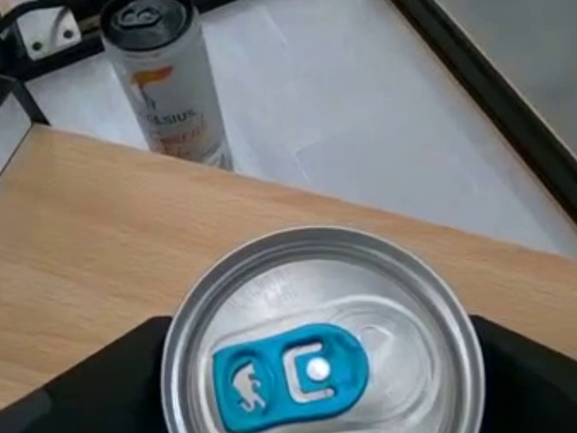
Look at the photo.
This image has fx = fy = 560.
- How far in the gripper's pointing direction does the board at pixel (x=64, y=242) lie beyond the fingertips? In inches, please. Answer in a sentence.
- Moving straight along its axis, the tool tip reaches the level of the board at pixel (x=64, y=242) after 5.9 inches.
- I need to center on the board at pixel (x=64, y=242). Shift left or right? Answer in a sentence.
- Aligning the TCP with the board at pixel (x=64, y=242) requires a shift to the left.
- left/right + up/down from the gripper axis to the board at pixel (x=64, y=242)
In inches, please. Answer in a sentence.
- In the gripper's own frame, pointing the fingers straight at the board at pixel (x=64, y=242) calls for a shift of 4.2 inches left and 1.2 inches down.
